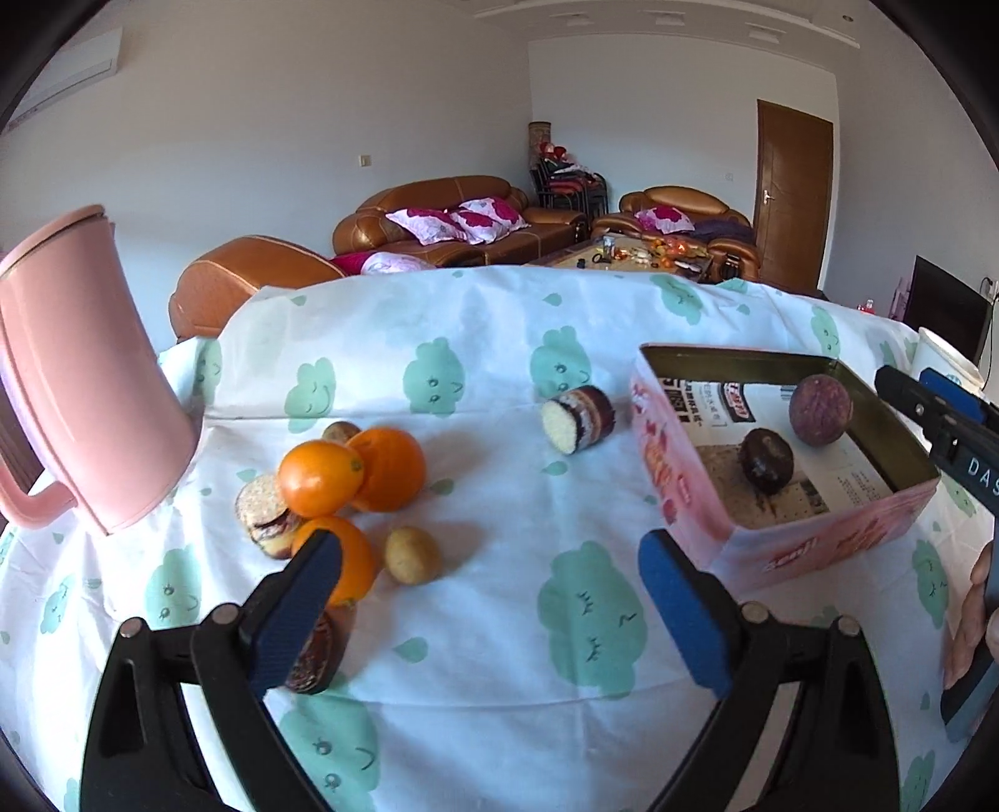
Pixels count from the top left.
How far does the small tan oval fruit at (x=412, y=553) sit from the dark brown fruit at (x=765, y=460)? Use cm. Roughly 18.6 cm
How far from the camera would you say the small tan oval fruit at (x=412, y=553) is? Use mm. Roughly 147 mm
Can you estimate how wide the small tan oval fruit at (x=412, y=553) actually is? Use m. Roughly 0.024 m
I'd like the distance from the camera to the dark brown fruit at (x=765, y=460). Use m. Roughly 0.168 m
